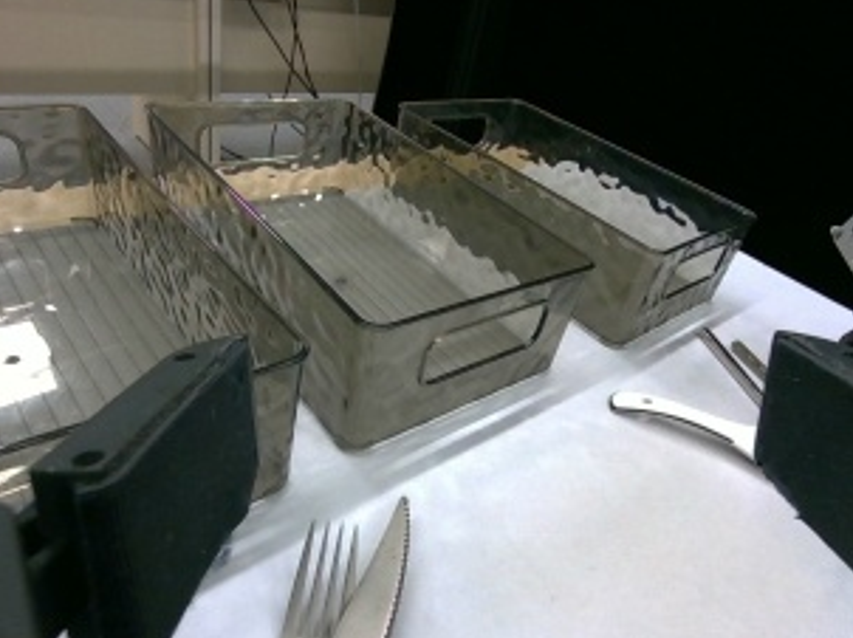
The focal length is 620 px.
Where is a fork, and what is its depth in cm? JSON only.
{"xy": [317, 605], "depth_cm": 22.7}
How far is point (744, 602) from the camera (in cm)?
26.9
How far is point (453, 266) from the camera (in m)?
0.43
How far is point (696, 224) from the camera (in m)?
0.50
